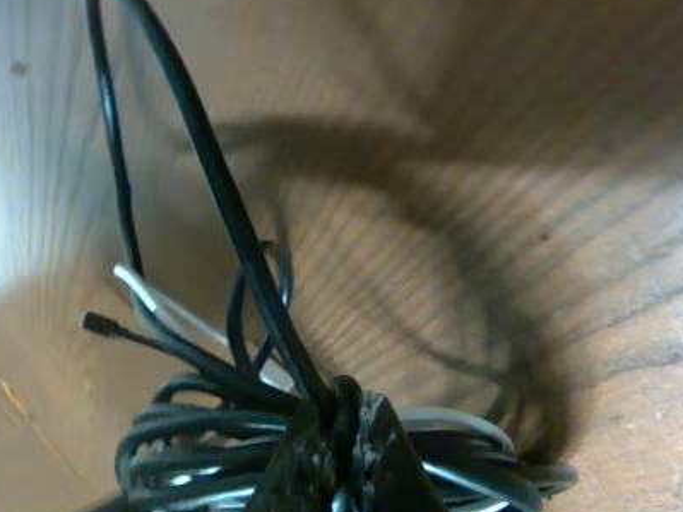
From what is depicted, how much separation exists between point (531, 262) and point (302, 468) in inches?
2.96

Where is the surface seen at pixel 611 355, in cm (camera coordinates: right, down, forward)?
(6.1, 2.2, 12.6)

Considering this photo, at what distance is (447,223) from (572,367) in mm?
46

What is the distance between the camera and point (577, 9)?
0.313 ft

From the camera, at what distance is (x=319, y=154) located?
0.506 ft

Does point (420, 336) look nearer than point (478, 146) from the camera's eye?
No

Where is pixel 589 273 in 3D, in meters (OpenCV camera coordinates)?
(0.053, 0.004, 0.120)

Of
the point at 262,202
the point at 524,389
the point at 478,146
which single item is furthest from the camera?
the point at 262,202

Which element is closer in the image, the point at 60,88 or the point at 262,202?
the point at 262,202

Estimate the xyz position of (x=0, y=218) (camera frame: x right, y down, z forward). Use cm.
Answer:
(-26.1, -2.9, 41.7)

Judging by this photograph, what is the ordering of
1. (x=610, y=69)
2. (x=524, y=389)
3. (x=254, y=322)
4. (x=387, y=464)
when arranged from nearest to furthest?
(x=387, y=464)
(x=610, y=69)
(x=524, y=389)
(x=254, y=322)

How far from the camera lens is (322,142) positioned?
0.151 m

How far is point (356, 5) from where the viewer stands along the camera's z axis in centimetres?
12.3

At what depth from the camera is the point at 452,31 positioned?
11.2cm

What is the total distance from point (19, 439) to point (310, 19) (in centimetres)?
94.1

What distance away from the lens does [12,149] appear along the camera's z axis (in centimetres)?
32.1

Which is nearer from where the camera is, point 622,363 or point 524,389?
point 622,363

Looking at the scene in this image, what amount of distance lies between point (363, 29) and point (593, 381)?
0.098 m

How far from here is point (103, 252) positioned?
11.96 inches

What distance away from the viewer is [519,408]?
0.154 m

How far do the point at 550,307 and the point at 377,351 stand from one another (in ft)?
0.221

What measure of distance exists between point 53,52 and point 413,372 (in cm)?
19.4

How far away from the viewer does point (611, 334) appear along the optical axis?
124 millimetres
